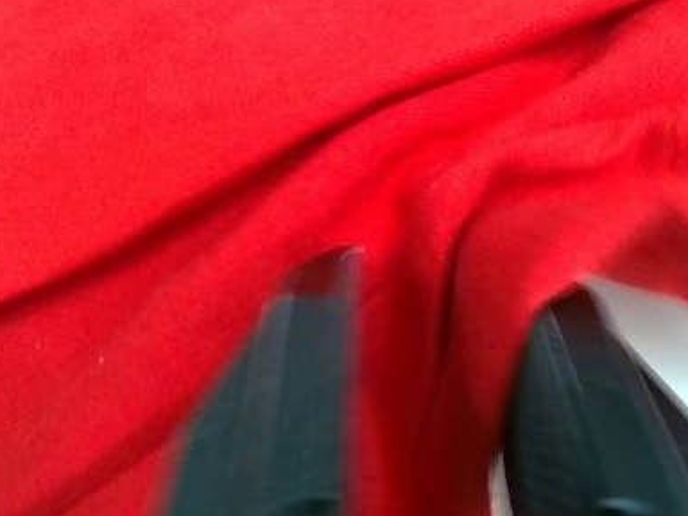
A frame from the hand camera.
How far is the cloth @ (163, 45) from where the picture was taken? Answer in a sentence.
The camera sees the cloth @ (163, 45) at a depth of 12.4 cm.
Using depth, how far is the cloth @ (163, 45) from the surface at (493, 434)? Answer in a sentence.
Measured point to point, the cloth @ (163, 45) and the surface at (493, 434) are 8.9 cm apart.
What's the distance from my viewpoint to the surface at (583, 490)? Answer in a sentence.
Seen from the camera, the surface at (583, 490) lies at a depth of 6.1 cm.
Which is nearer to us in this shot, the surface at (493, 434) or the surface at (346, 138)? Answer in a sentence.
In the comparison between the surface at (493, 434) and the surface at (346, 138), the closer to the camera is the surface at (493, 434).
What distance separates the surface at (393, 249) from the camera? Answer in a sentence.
The range from the camera to the surface at (393, 249) is 9.7 cm.
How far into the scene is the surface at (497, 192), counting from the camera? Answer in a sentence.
From the look of it, the surface at (497, 192) is 9.3 cm from the camera.
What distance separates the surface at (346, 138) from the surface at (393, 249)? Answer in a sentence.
The real-world distance between the surface at (346, 138) and the surface at (393, 249) is approximately 2.3 cm.
